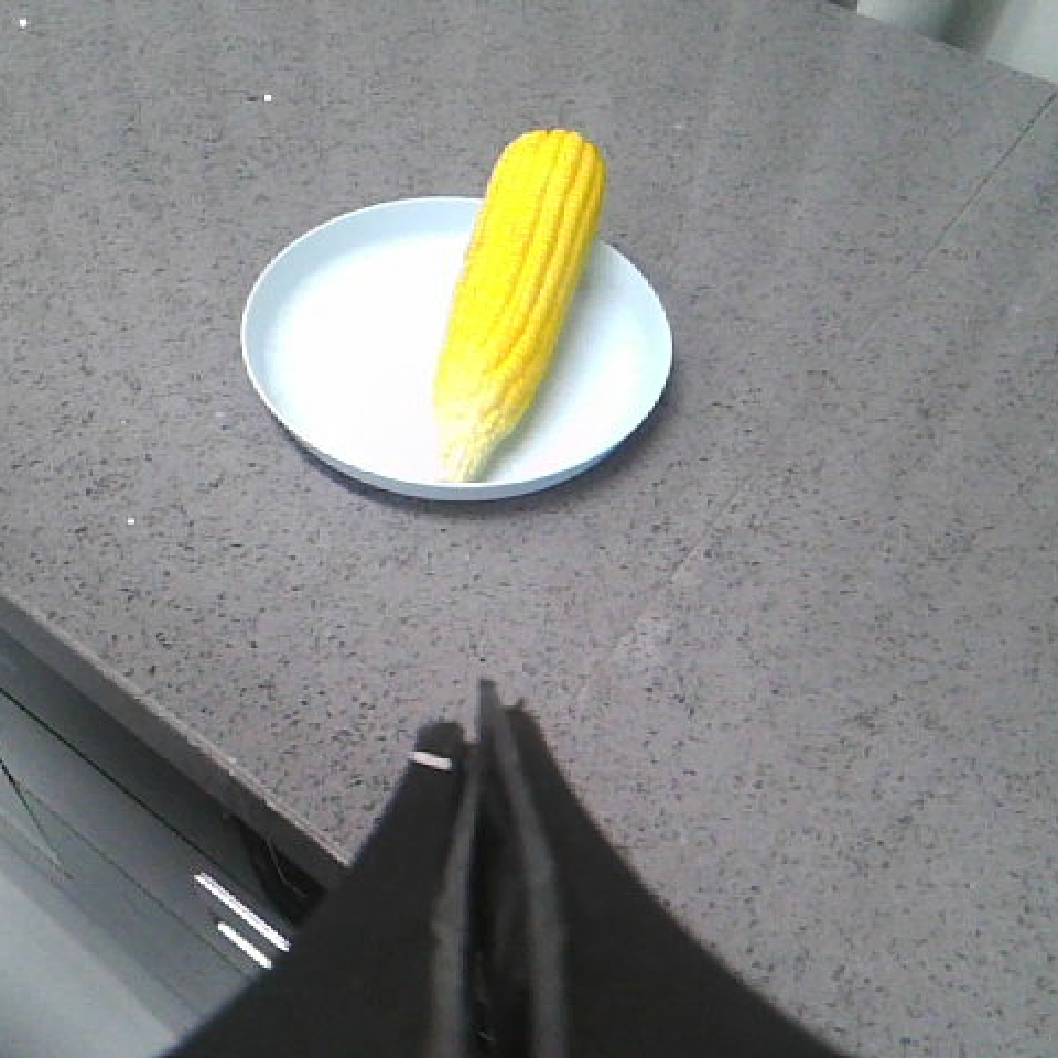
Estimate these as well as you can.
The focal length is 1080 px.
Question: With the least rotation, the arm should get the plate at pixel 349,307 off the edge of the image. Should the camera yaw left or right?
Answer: right

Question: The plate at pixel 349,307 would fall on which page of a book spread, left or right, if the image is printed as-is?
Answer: left

